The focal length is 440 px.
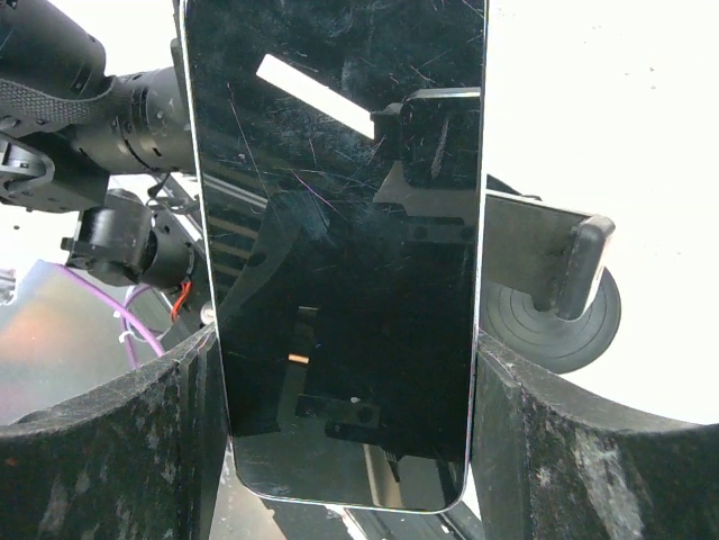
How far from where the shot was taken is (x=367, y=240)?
0.352 ft

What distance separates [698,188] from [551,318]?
0.15 meters

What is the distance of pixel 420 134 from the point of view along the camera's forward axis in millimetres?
99

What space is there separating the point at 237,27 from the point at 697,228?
0.38 meters

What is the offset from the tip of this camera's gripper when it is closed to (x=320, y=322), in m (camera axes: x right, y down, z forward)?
(-0.005, -0.007, -0.034)

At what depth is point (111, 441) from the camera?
7.0cm

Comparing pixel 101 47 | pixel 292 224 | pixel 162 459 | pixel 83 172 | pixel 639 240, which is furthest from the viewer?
pixel 639 240

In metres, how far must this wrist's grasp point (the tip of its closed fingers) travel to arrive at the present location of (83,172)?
0.22

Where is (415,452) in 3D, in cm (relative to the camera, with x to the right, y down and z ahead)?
(1.5, 5.0, 12.3)

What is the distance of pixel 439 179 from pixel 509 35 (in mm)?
436

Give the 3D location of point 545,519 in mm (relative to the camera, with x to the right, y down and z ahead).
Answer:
(31, 42, 74)

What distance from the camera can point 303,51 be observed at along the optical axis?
3.76 inches

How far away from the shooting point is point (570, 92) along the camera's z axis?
0.41 meters

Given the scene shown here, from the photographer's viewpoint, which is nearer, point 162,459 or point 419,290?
point 162,459

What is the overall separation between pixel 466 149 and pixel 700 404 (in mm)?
326

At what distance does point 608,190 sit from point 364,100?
0.35 meters

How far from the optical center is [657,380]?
12.73 inches

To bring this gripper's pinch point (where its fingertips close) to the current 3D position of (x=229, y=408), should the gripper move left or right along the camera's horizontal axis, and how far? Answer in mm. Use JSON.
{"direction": "left", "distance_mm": 32}

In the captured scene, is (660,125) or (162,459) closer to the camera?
(162,459)

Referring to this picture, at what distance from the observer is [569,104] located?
40.6cm

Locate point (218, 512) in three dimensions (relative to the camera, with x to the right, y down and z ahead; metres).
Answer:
(-0.145, 0.239, 0.437)

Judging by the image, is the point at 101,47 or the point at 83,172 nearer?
the point at 101,47

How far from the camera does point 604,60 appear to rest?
403 millimetres

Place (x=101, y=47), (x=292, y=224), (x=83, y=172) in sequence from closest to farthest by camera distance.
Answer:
1. (x=292, y=224)
2. (x=101, y=47)
3. (x=83, y=172)

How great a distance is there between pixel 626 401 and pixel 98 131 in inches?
15.68

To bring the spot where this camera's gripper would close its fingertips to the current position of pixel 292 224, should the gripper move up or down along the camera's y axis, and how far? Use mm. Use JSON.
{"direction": "up", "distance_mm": 31}

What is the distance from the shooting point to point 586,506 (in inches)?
2.46
